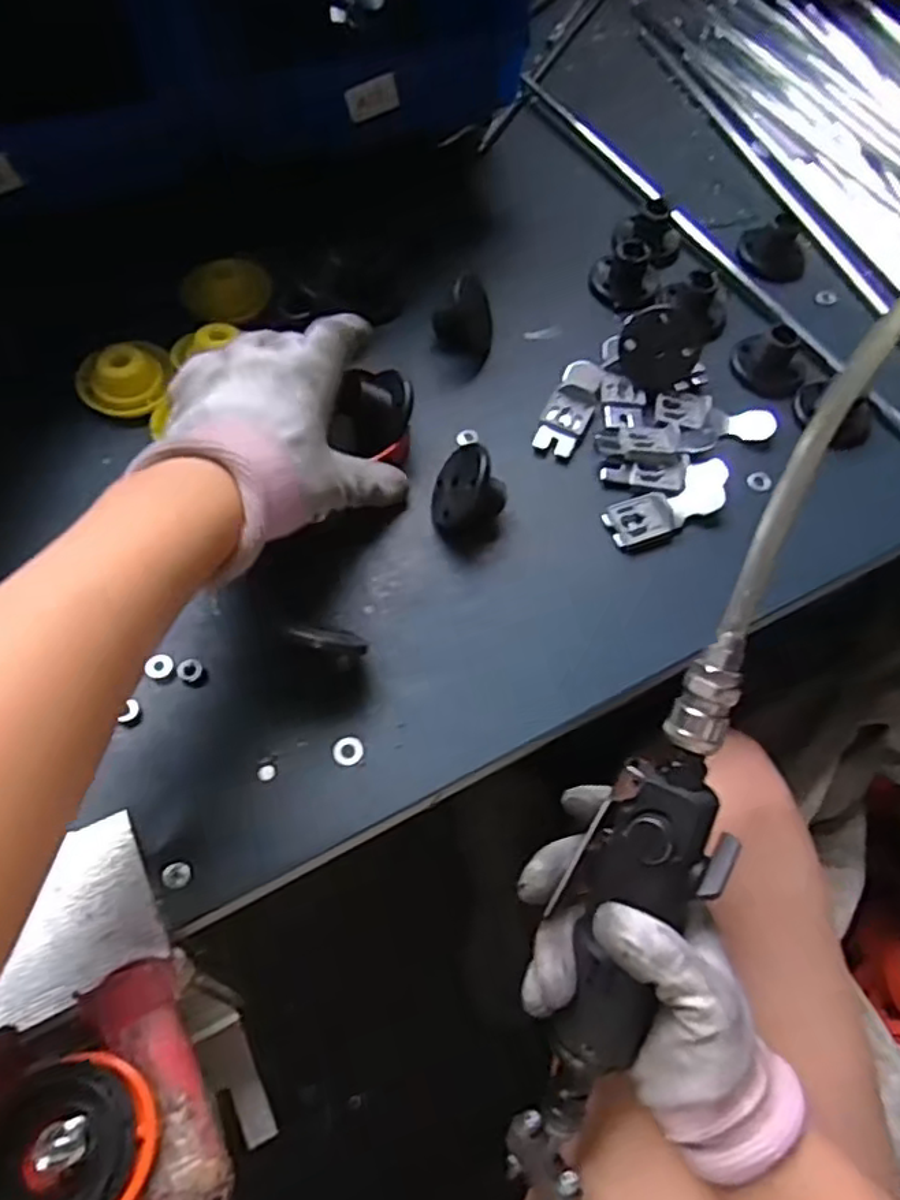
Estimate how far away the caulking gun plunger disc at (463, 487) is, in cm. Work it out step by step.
Opposite edges: (468, 443), (468, 542)
Real size ≈ 4.9 cm
Apparent size = 542 - 443 = 99 px
Focal length ≈ 760 px
Distance = focal length × real size / apparent size = 760 × 4.9 / 99 = 37.6 cm
